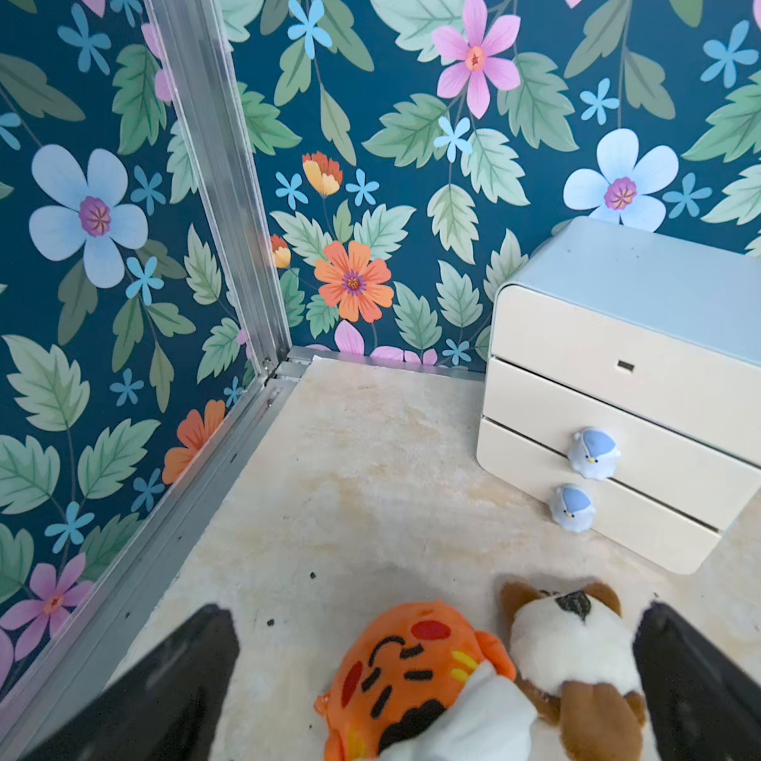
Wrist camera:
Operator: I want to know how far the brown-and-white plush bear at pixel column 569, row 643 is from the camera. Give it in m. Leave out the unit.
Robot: 0.234
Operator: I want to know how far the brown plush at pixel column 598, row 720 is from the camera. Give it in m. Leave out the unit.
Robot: 0.209
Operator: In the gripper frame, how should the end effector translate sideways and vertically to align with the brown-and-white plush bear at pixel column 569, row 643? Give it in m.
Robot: right 0.070, down 0.138
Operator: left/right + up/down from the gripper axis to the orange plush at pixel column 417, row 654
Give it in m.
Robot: left 0.012, down 0.119
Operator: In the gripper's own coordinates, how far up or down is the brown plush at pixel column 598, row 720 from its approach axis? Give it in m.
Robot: down 0.145
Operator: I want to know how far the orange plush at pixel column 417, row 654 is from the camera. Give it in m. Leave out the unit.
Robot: 0.210
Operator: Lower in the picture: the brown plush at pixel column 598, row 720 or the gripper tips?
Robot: the brown plush at pixel column 598, row 720
